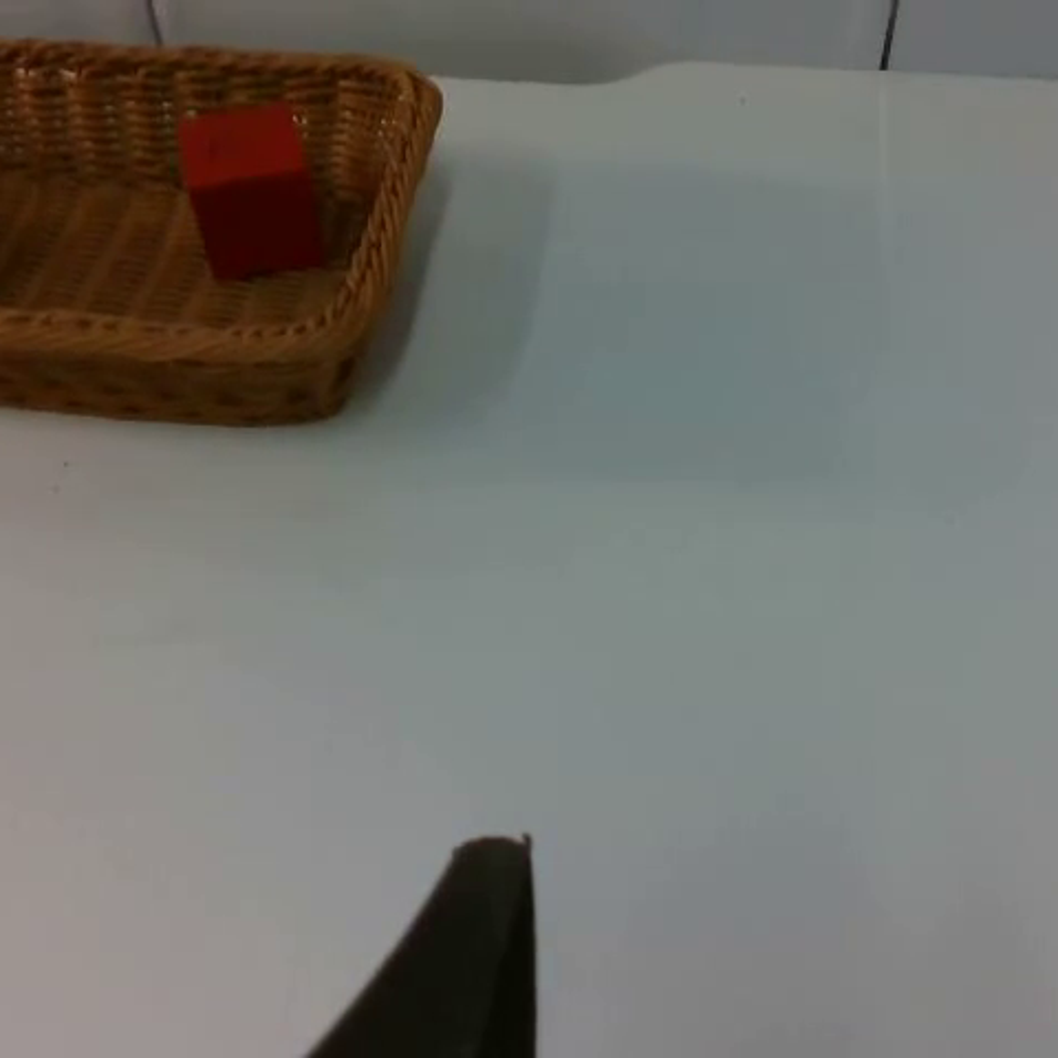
Operator: Set the gripper width for the red cube: how wide is it in mm?
Robot: around 51mm
Operator: Looking at this photo, what's the depth of the red cube in mm?
Robot: around 553mm
Operator: So how far is the basket at (155, 364) from the red cube at (252, 192) in mm?
Robot: around 103mm
Operator: How far is the basket from me, looking through this camera in mm?
Robot: around 491mm
